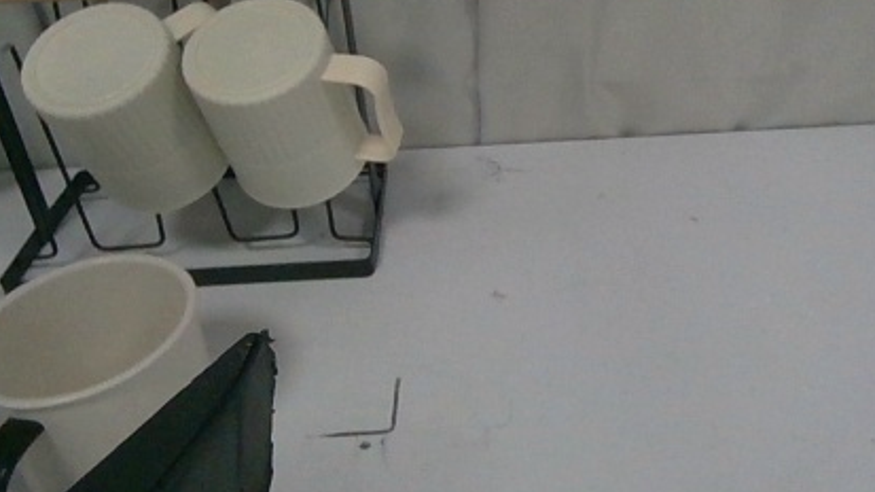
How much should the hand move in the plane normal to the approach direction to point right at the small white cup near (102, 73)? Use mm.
left 217 mm, down 109 mm
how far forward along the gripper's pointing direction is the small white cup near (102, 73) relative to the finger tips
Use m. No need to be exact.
about 0.31 m
